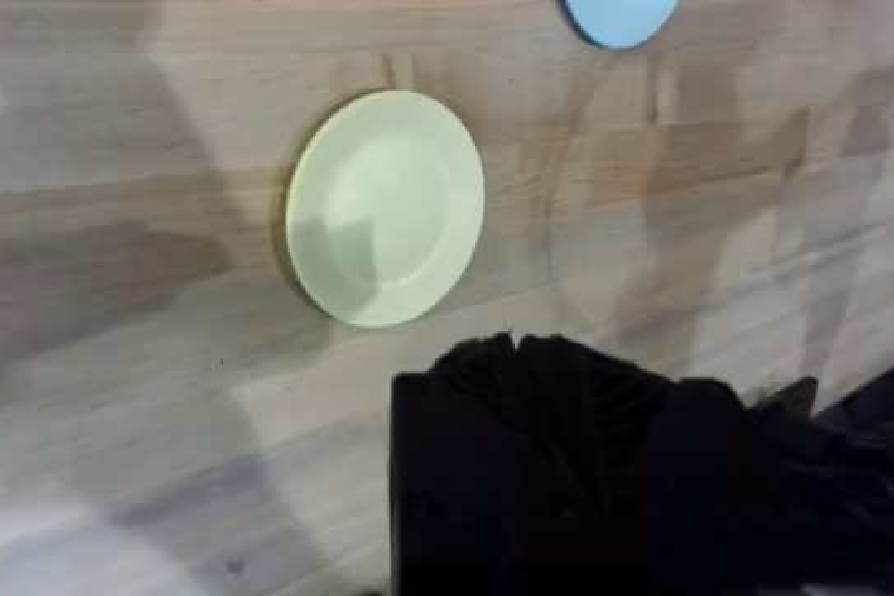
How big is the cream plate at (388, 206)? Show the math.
Physical size: about 11.6 cm
Edge pixels: (384, 90), (384, 326)
Apparent size = 326 - 90 = 236 px
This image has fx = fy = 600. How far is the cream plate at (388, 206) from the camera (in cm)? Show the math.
Depth = focal length * physical size / apparent size = 600 * 11.6 / 236 = 29.5 cm
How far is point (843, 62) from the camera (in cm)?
50.8
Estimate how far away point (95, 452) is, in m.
0.256
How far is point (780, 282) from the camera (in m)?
0.565
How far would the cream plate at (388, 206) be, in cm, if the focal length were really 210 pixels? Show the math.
Depth = focal length * physical size / apparent size = 210 * 11.6 / 236 = 10.3 cm
